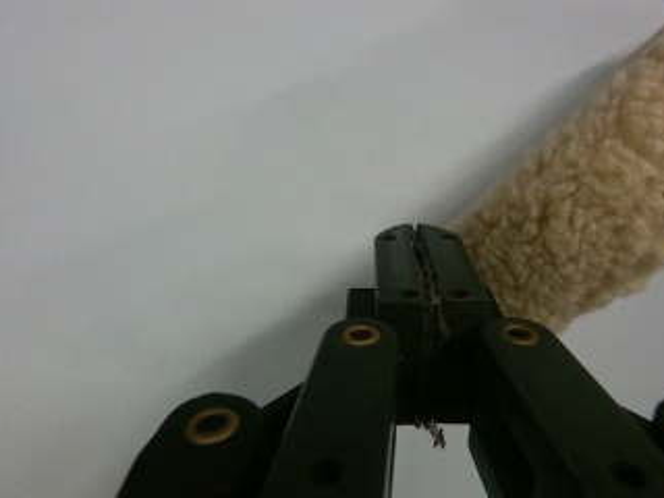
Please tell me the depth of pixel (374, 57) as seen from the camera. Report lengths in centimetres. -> 26.5 centimetres
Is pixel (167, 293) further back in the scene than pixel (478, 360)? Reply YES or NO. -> YES
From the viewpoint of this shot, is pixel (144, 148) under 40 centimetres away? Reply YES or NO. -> YES
